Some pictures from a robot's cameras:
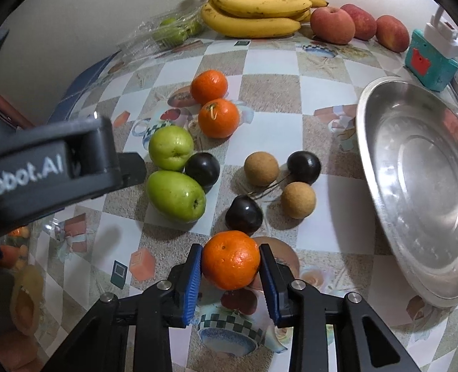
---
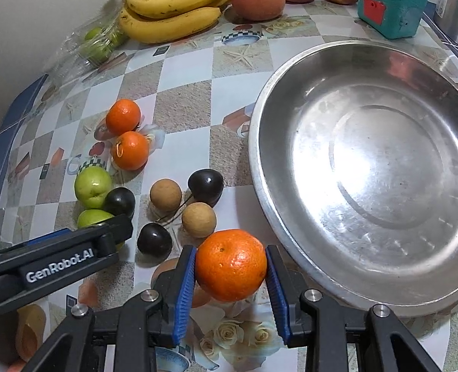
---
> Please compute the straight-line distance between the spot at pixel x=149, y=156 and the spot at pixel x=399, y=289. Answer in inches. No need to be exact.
9 in
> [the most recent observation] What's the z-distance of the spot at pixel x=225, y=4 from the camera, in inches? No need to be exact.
11 in
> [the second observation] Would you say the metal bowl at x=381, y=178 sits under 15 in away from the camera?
yep
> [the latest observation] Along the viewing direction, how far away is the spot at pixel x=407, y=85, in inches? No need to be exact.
7 in
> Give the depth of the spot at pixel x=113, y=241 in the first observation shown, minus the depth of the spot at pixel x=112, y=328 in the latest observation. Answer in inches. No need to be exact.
4 in
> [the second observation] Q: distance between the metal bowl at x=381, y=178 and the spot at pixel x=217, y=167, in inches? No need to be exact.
5 in
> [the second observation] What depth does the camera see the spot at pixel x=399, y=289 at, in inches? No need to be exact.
5 in
